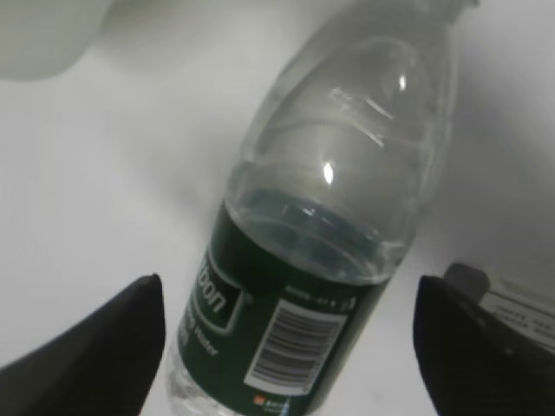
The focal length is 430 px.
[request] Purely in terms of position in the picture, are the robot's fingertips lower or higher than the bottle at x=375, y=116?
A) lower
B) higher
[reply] A
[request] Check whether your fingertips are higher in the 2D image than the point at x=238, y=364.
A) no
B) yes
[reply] B
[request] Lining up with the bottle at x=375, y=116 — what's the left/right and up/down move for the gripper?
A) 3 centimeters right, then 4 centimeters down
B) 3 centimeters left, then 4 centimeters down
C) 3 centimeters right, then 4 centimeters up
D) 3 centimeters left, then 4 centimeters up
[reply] C
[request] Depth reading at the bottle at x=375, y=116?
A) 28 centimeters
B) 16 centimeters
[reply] B
